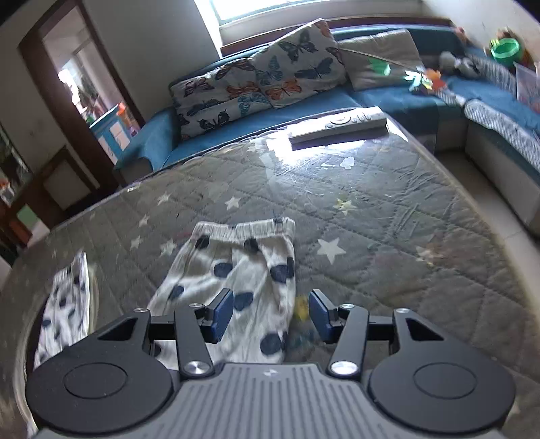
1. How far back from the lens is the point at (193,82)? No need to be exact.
1.4 metres
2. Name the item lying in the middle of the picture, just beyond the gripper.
A white cloth with dark spots
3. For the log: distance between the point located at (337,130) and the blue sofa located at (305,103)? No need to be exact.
1.1 metres
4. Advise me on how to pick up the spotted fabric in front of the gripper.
Pinch a raised fold or an edge gently between the fingers and lift it slowly so it doesn't snag the surface underneath.
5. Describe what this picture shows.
A black gripper is held over a dark, star-patterned surface with a spotted white cloth on it, with a blue sofa and patterned cushions behind.
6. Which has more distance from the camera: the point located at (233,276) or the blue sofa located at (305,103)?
the blue sofa
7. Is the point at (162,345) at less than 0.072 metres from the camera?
no
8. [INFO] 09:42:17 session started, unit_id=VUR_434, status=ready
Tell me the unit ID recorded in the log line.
The unit ID is VUR_434.
